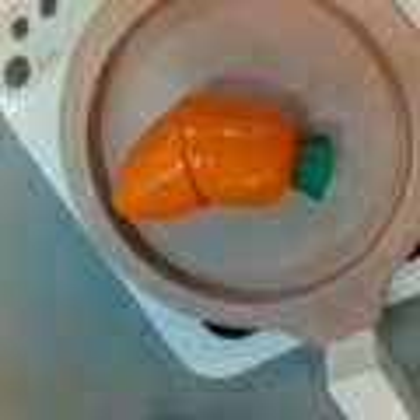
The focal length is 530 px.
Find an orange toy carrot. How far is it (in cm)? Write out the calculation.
Location: (204, 152)
Edges: (123, 165), (327, 138)
Size in pixels = √((327 − 123)² + (165 − 138)²) = 206 px
True size ≈ 6.6 cm
Distance = focal length × true size / size in pixels = 530 × 6.6 / 206 = 17.0 cm
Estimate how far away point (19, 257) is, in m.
0.27
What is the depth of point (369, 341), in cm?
19.0
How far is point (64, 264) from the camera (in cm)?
27.0
